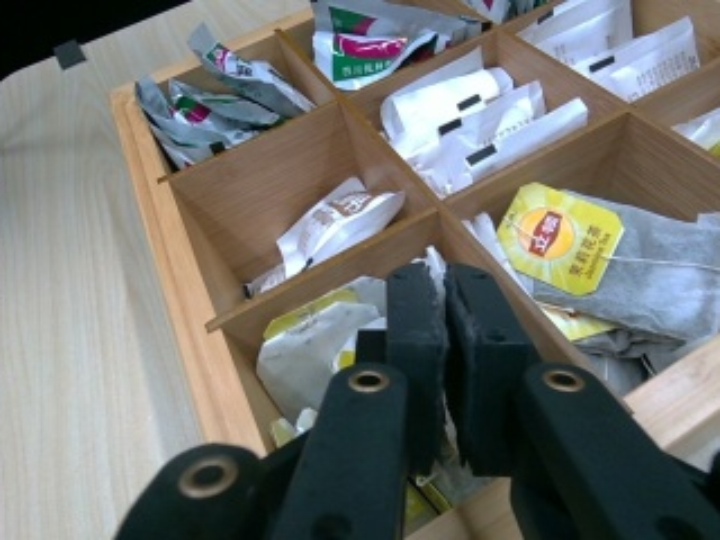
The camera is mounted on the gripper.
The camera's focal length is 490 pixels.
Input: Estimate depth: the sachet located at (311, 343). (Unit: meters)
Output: 0.137 m.
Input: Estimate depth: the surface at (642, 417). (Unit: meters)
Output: 0.093 m.
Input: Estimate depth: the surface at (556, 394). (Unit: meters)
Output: 0.063 m.
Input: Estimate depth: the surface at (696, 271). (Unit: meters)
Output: 0.125 m.
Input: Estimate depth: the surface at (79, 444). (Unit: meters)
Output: 0.205 m.
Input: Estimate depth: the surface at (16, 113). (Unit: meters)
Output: 0.390 m.
